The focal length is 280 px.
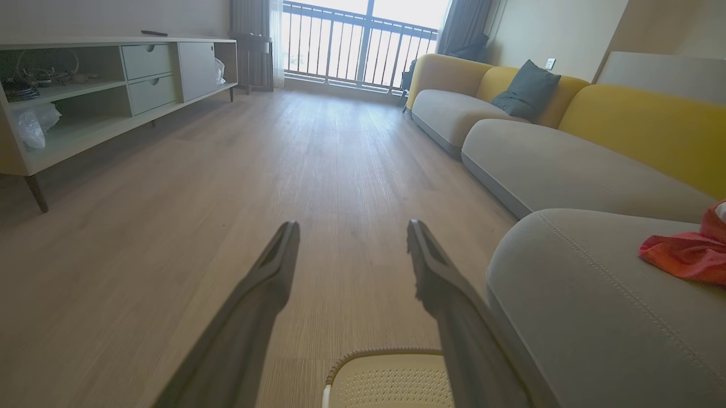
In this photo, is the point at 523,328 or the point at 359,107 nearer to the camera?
the point at 523,328

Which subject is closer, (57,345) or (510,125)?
(57,345)

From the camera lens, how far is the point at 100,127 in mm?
1054

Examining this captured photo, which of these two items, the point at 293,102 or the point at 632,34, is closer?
the point at 632,34

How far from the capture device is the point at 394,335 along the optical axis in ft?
2.209

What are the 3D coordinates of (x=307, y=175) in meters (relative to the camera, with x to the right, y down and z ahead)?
(-0.265, -0.099, 1.373)

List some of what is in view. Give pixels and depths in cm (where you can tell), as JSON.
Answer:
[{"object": "seat", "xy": [572, 283], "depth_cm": 48.7}, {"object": "clothing", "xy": [686, 252]}]

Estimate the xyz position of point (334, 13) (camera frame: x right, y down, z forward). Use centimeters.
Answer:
(-30.0, -213.7, 319.9)

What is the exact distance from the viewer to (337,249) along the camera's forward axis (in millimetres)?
926

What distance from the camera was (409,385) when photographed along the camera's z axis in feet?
1.655

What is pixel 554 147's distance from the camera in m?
1.178

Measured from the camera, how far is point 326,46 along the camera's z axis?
337.8cm

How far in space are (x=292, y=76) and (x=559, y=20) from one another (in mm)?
2799

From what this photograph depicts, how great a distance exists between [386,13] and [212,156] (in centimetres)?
286.6

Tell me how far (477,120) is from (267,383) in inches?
71.41

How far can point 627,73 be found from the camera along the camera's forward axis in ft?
5.135

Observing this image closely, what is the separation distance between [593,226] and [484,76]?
8.136ft

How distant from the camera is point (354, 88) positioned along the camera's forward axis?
11.679 ft
